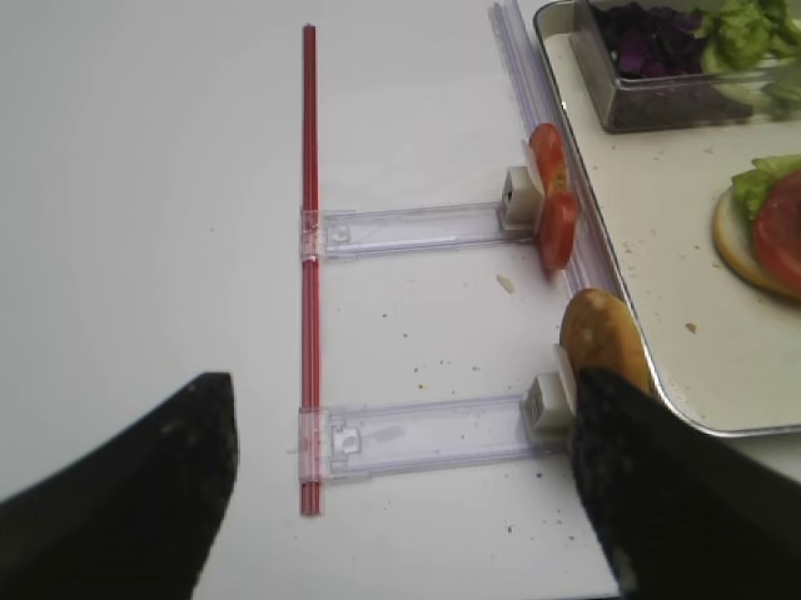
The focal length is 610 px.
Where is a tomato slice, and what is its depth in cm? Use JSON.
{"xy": [560, 211], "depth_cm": 34.7}
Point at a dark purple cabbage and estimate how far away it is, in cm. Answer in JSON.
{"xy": [652, 43], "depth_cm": 47.7}
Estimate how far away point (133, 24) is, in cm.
54.0
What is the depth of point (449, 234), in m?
0.406
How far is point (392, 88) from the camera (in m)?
0.487
